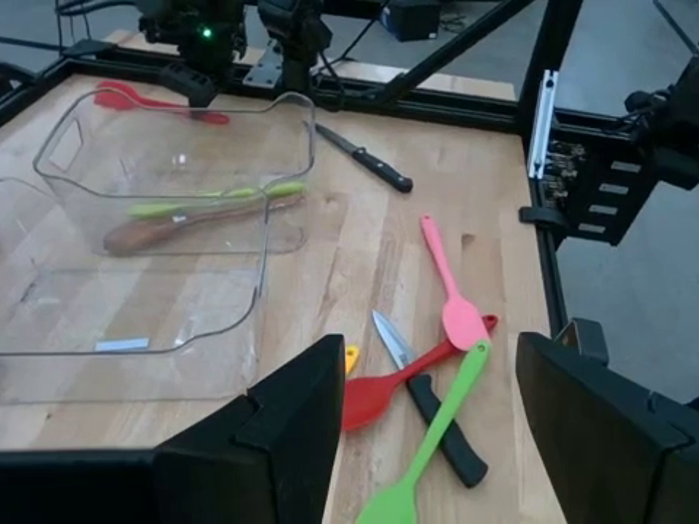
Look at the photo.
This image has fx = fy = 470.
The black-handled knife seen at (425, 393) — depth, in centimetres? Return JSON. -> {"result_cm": 39.4}
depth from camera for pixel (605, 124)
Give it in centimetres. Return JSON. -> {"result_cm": 70.8}
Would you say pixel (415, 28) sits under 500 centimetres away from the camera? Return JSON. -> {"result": true}
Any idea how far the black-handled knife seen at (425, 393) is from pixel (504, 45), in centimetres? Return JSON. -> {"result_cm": 320.6}
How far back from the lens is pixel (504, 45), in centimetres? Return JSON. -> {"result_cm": 304.1}
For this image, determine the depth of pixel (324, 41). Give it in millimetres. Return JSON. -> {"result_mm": 711}
